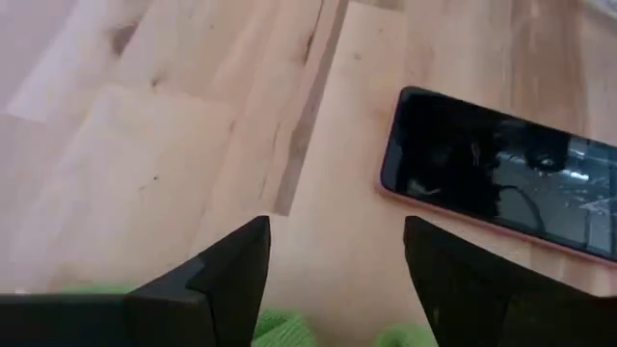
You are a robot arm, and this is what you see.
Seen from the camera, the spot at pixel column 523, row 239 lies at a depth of 170 mm.
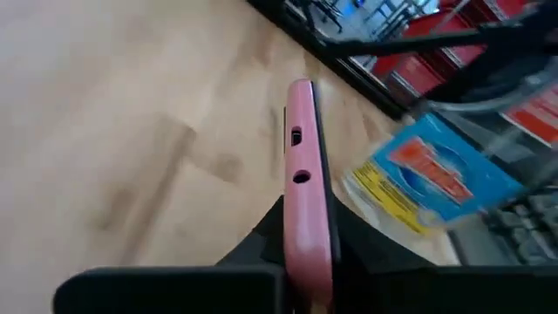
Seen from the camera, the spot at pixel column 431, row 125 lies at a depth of 224 mm.
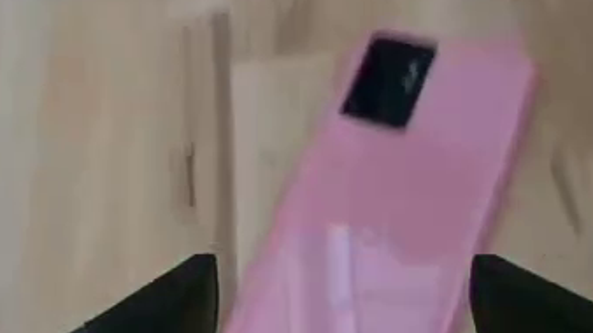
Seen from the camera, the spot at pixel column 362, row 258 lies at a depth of 183 mm.
